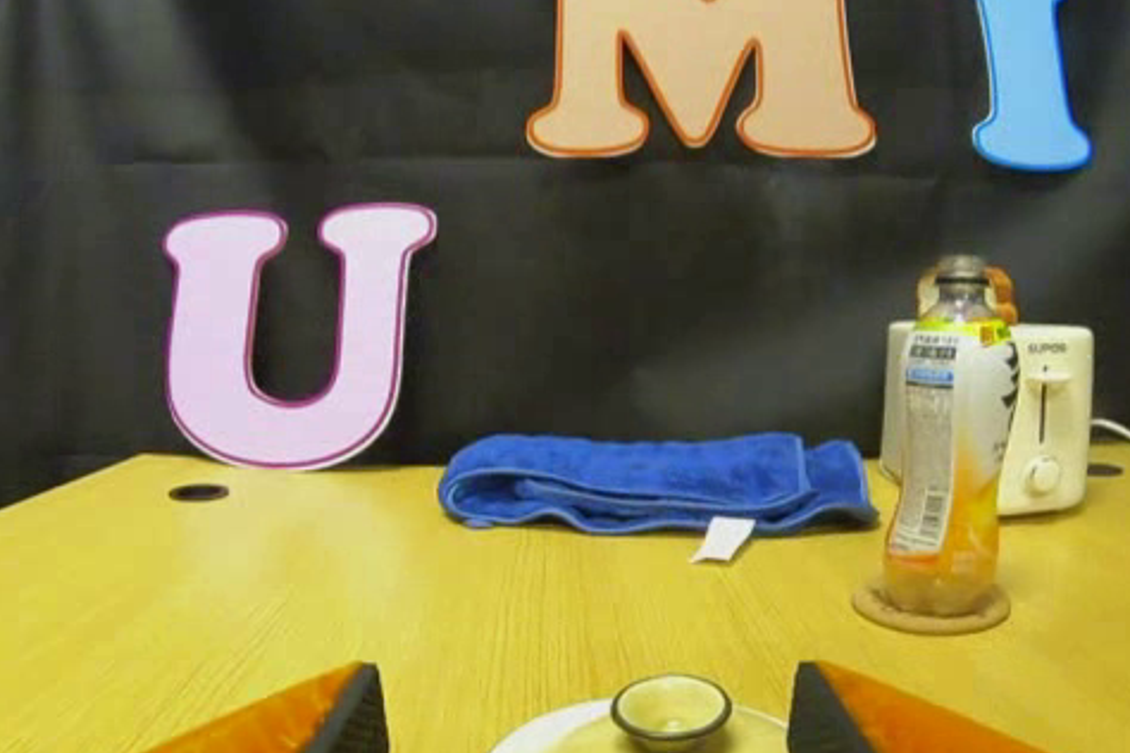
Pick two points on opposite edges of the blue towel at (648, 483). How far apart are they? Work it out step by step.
Physical size ~ 32.4 cm
Edge pixels: (442, 483), (864, 483)
Apparent size = 864 - 442 = 422 px
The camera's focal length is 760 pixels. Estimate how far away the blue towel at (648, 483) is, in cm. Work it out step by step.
Depth = focal length * physical size / apparent size = 760 * 32.4 / 422 = 58.4 cm
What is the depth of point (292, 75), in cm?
69.0
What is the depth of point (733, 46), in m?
0.671
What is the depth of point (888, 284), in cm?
71.4
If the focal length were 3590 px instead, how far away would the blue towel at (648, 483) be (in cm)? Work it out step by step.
Depth = focal length * physical size / apparent size = 3590 * 32.4 / 422 = 275.6 cm
